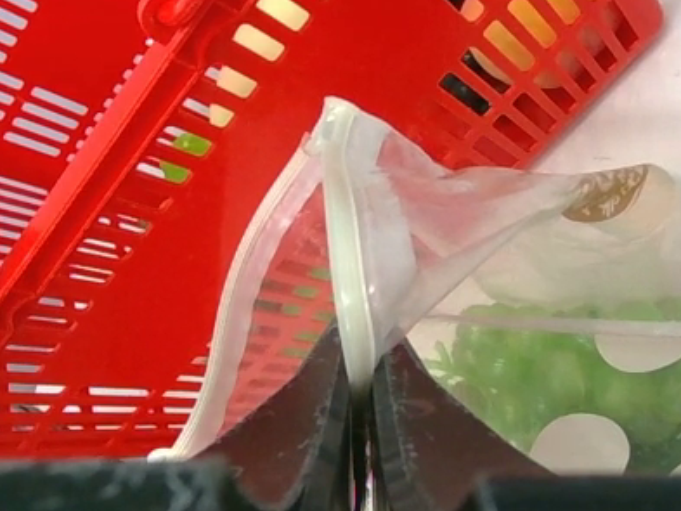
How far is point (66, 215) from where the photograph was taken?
10.98 inches

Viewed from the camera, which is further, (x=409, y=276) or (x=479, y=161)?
(x=479, y=161)

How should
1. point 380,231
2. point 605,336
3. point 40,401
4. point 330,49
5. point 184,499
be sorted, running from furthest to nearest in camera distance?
point 40,401
point 330,49
point 605,336
point 380,231
point 184,499

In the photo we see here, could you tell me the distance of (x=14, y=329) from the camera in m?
0.313

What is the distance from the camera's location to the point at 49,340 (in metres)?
0.335

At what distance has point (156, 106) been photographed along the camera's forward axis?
10.13 inches

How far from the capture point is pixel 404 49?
0.300 metres

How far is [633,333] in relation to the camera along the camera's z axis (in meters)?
0.232

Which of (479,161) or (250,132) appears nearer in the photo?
(250,132)

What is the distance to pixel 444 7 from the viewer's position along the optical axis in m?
0.292

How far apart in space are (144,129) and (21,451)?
0.672 feet

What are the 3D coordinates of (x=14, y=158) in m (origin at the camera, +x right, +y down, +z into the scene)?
(-0.245, -0.073, 0.571)

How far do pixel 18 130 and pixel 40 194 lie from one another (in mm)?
51

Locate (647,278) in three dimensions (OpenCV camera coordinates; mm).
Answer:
(98, 7, 236)

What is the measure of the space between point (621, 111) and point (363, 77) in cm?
16.0

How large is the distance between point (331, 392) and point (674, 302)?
174mm

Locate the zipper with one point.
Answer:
(340, 220)

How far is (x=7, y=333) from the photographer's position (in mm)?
307
